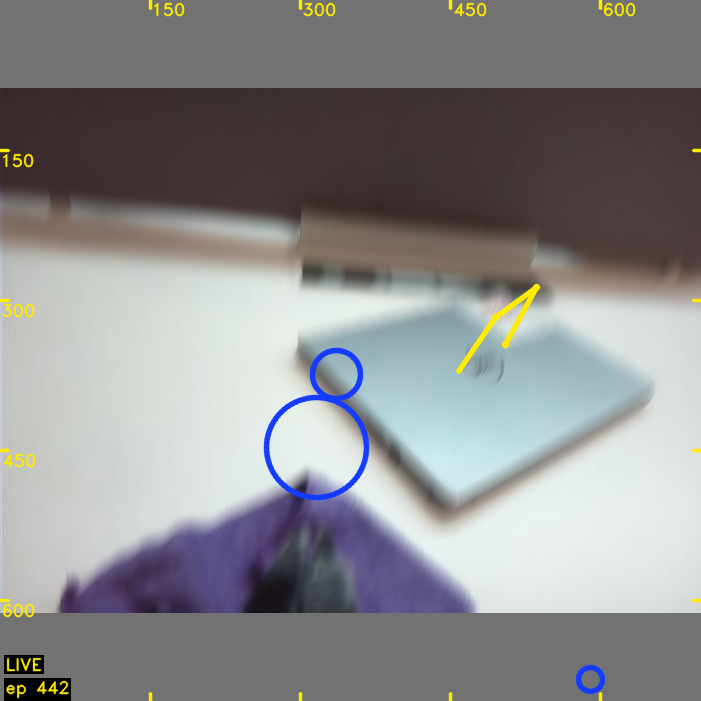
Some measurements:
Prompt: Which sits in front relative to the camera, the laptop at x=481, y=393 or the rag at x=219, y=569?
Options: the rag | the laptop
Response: the rag

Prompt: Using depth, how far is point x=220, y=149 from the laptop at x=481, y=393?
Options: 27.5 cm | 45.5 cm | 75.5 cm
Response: 45.5 cm

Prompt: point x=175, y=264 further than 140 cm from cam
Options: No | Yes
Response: No

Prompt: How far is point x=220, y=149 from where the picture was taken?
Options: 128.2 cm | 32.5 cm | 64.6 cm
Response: 64.6 cm

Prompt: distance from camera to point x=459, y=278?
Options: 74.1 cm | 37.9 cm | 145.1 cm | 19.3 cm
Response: 74.1 cm

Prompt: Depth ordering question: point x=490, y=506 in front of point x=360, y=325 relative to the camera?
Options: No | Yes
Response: Yes

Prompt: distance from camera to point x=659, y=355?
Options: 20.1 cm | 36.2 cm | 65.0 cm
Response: 65.0 cm

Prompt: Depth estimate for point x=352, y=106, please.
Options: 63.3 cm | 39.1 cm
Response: 63.3 cm

